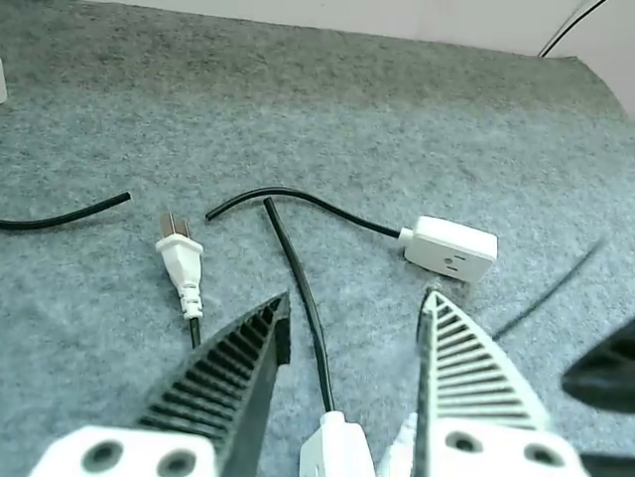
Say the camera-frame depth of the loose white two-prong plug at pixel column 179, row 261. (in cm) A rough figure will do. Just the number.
22
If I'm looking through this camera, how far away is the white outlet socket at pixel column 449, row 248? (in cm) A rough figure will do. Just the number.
27
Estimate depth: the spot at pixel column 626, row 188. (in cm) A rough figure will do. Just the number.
44
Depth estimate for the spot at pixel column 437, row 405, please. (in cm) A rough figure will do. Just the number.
8
